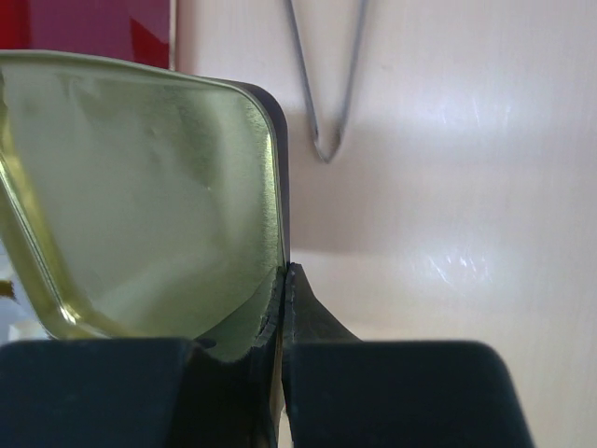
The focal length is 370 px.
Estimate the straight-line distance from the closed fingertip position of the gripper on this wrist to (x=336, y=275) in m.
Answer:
0.179

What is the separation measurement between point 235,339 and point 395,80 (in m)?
0.256

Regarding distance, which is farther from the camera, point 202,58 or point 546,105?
point 202,58

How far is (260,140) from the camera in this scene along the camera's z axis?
13.3 centimetres

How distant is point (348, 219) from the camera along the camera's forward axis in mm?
309

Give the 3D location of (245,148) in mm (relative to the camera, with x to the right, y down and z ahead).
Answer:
(-20, -29, 137)

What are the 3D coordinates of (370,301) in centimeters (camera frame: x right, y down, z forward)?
(6.2, 6.5, 32.3)

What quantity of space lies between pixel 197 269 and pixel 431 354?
15.8cm

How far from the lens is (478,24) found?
260mm

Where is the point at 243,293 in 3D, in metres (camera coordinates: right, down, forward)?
(-0.026, 0.031, 0.172)

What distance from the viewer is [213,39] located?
0.959 ft

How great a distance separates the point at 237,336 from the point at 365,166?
0.783 ft

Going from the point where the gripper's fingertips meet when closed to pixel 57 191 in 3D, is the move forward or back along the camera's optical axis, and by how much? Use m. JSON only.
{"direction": "forward", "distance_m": 0.044}

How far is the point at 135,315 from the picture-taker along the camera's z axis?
0.723ft

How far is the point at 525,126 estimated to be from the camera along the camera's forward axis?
0.889ft

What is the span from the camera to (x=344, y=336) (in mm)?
80

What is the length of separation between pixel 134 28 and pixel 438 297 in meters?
0.338

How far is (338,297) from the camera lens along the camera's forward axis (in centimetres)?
32.7

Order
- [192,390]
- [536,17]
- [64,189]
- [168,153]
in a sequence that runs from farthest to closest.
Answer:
[536,17] > [64,189] > [168,153] > [192,390]

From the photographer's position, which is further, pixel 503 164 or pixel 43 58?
pixel 503 164

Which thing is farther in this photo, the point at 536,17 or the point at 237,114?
the point at 536,17

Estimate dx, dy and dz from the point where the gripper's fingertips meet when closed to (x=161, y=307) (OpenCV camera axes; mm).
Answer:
(-72, 26, 57)

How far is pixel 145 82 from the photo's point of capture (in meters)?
0.139

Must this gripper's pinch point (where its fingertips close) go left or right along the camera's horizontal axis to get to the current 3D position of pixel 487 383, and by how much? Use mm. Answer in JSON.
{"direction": "right", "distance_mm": 21}

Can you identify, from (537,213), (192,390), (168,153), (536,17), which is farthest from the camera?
(537,213)

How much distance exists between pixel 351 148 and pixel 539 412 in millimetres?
285

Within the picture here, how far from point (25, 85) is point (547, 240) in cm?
34.9
